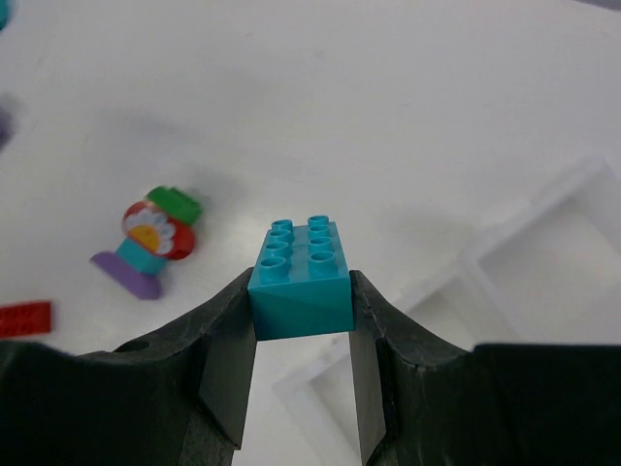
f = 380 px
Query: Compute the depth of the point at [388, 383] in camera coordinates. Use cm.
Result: 6.1 centimeters
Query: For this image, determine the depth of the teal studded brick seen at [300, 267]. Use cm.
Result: 13.2 centimeters
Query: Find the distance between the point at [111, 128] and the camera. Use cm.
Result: 40.1 centimeters
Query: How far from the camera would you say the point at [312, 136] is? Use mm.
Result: 382 millimeters
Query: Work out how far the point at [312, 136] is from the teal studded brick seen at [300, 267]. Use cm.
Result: 27.2 centimeters
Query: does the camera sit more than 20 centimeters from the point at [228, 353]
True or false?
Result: false
